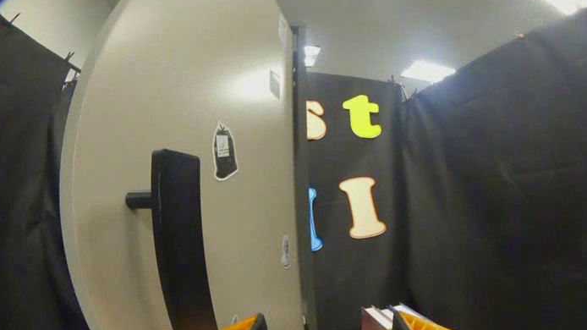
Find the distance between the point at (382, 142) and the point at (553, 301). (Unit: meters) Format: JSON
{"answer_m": 1.1}

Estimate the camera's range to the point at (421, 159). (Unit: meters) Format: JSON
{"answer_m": 1.2}

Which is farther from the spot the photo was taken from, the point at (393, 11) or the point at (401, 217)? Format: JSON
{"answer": "point at (393, 11)"}

